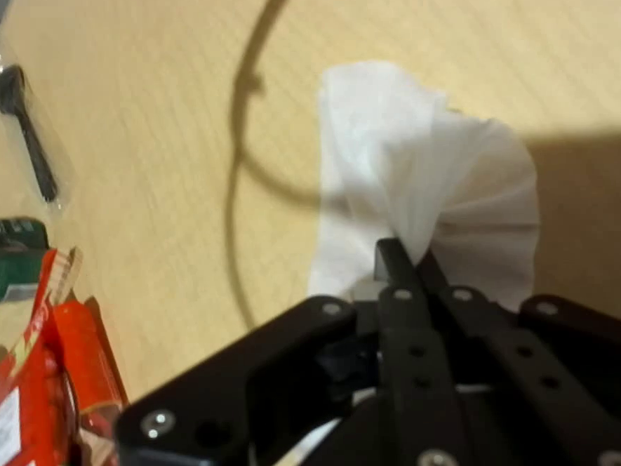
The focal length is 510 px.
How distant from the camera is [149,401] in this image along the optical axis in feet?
0.30

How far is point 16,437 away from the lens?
25.8 cm

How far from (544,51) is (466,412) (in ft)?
0.38

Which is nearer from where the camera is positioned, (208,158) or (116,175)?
(208,158)

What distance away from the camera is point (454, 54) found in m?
0.17

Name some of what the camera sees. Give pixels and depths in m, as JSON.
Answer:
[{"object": "table", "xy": [157, 154], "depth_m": 0.277}, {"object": "creased white cloth", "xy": [359, 114], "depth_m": 0.159}, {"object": "wrapped black spoon", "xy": [29, 137], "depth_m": 0.373}]

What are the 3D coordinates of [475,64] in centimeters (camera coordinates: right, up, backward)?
(5.3, 5.5, -16.6)

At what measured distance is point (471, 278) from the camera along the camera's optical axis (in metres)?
0.15

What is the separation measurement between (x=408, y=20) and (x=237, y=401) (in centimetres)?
14.7

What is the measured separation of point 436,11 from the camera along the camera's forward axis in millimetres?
176

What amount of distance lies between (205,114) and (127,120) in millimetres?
71

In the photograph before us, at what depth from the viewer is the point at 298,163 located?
0.21m

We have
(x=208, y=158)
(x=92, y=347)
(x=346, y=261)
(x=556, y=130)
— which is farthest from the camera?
(x=92, y=347)

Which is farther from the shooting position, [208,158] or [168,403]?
[208,158]

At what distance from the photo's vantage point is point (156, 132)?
10.98 inches

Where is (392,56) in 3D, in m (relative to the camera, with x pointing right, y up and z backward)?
(0.030, 0.064, -0.186)

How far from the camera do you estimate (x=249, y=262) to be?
0.23 meters
